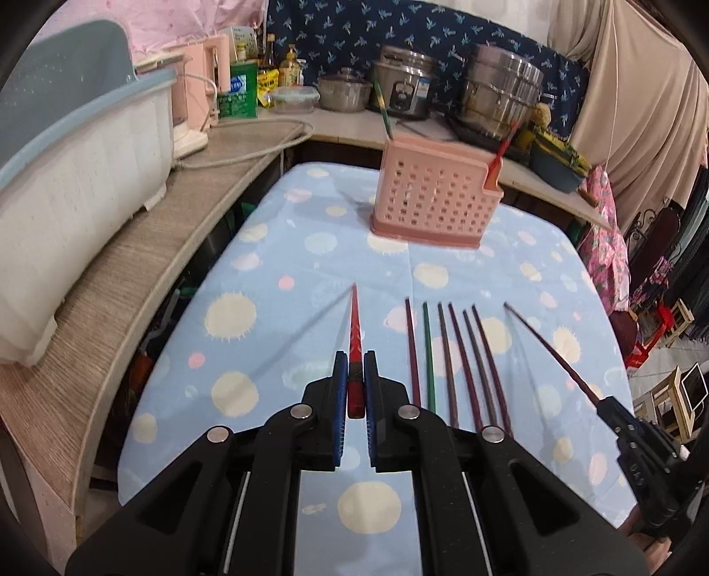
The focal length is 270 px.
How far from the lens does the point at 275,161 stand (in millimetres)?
610

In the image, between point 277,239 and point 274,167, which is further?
point 274,167

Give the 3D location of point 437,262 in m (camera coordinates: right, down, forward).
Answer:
(0.119, -0.036, 0.382)

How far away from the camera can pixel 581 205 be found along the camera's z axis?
2.216 ft

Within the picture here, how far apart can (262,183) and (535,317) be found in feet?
2.021

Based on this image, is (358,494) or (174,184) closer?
(358,494)

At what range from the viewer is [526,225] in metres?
0.512

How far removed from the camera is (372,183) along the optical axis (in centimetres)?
51.7

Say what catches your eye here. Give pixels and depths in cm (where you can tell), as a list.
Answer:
- wooden counter (134, 275): 21.9 cm
- pink perforated utensil basket (431, 205): 36.1 cm
- bright red chopstick (354, 328)
- rice cooker (406, 91): 71.7 cm

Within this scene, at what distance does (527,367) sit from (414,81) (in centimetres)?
88.0

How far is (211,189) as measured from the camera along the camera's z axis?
0.334 m

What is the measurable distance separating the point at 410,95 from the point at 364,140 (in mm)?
347

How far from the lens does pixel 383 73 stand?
0.699 metres

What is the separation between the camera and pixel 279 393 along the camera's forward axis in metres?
0.237

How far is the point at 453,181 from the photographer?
0.330 m

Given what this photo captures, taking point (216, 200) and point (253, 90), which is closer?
point (216, 200)

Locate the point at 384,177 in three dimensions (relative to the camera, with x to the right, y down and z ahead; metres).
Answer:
(0.038, -0.146, 0.342)

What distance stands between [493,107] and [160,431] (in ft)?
3.403
